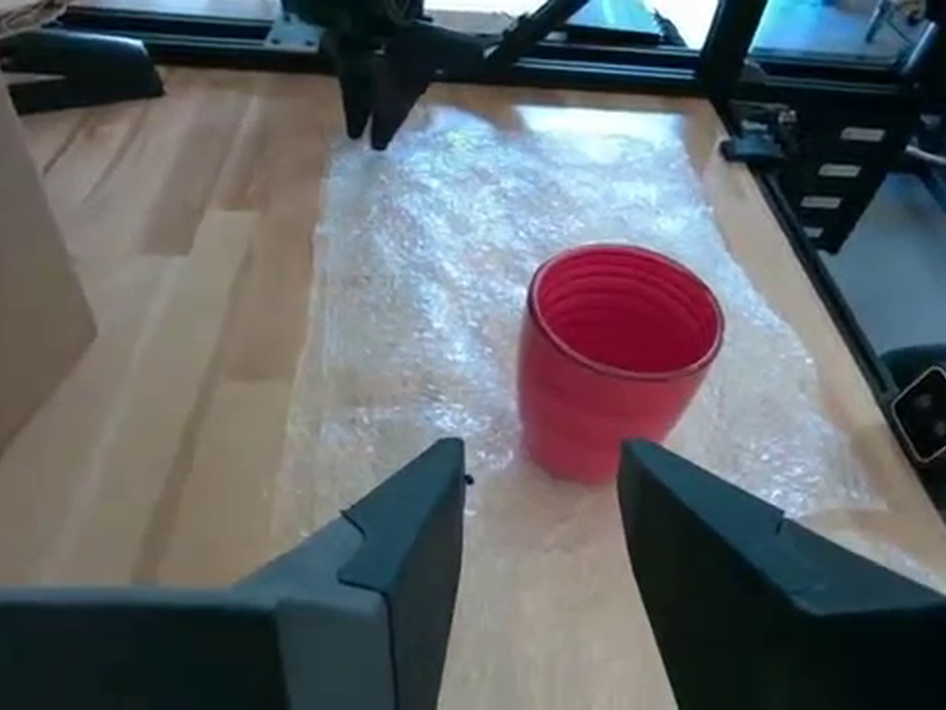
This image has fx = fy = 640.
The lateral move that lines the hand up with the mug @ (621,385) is 0.047 m to the right.
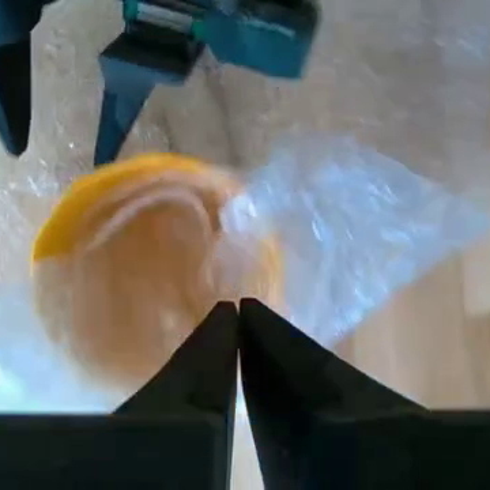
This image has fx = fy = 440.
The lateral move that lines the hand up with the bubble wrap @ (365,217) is 0.084 m to the right.
